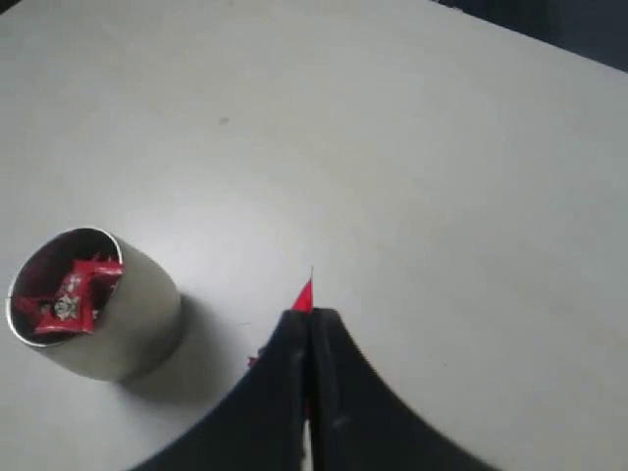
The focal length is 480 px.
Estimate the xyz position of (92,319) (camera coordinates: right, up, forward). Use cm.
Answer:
(-10.6, -5.0, 23.5)

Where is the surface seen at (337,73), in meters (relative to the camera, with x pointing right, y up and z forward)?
(0.020, 0.116, 0.395)

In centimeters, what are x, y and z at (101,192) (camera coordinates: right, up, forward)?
(-17.0, 1.8, 39.2)

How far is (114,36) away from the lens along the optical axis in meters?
0.509

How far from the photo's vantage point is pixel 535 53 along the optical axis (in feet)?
1.155

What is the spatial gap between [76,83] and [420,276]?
0.392m

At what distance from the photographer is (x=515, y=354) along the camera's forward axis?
25.1 cm

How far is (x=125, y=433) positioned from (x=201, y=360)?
57 mm

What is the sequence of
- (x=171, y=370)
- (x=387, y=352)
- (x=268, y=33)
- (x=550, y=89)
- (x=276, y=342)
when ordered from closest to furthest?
(x=276, y=342), (x=387, y=352), (x=171, y=370), (x=550, y=89), (x=268, y=33)

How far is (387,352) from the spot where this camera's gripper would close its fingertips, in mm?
160

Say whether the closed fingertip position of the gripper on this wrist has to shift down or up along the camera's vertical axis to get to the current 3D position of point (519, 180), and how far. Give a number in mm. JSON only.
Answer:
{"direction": "up", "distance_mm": 54}

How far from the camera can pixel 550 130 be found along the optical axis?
1.035 feet

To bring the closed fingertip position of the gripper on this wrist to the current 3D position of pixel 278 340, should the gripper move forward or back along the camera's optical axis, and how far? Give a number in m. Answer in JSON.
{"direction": "back", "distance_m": 0.023}

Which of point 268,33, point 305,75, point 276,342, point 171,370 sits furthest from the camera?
point 268,33

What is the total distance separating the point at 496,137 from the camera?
1.060 feet

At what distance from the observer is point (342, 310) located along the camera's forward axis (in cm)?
28.8

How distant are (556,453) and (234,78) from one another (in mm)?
355

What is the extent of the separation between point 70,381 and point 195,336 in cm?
8.6

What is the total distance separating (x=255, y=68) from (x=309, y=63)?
0.050 meters

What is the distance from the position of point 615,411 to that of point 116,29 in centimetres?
53.6

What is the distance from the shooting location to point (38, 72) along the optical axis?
511 mm

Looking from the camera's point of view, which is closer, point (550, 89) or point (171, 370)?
point (171, 370)

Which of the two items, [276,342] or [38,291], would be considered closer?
[276,342]

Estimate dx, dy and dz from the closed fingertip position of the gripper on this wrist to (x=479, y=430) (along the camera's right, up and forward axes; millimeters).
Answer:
(82, -73, 118)

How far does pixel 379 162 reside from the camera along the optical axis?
0.337m

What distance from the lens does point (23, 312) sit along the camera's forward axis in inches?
10.01

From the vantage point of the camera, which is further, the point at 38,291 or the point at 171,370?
the point at 171,370
